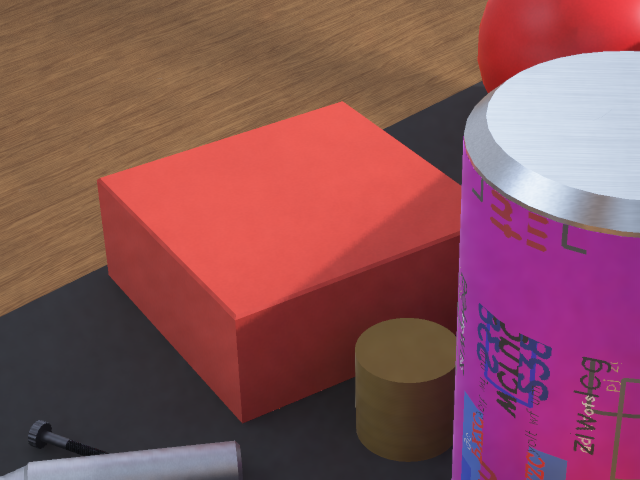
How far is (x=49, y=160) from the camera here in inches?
82.41

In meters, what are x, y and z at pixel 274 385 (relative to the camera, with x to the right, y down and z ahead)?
(-0.012, 0.039, 0.384)

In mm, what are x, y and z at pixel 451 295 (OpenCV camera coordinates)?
(37, 16, 406)

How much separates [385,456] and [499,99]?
0.128 m

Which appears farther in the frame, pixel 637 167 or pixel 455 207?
pixel 455 207

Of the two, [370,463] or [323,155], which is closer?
[370,463]

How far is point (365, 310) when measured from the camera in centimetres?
39.0

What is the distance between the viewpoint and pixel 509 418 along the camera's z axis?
27.9cm

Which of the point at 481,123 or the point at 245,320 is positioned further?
the point at 245,320

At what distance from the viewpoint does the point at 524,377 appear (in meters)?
0.271

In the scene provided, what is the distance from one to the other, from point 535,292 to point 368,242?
0.136 meters

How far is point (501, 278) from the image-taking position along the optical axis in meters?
0.265

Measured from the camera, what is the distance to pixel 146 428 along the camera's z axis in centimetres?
38.5

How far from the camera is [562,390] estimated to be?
0.875 ft

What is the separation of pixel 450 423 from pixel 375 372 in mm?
26

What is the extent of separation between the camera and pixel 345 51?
7.777 ft

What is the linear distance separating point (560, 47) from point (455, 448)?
192 mm
